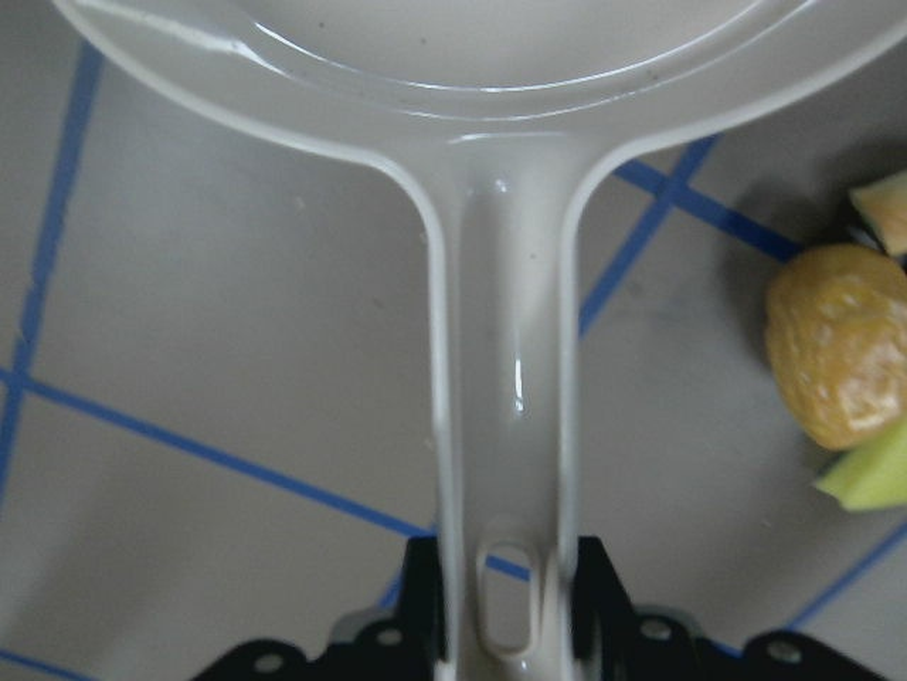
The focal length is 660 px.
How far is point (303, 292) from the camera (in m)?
0.31
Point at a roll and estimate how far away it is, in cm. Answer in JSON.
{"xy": [839, 341], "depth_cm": 26.3}
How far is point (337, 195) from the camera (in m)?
0.29
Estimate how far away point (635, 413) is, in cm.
34.0
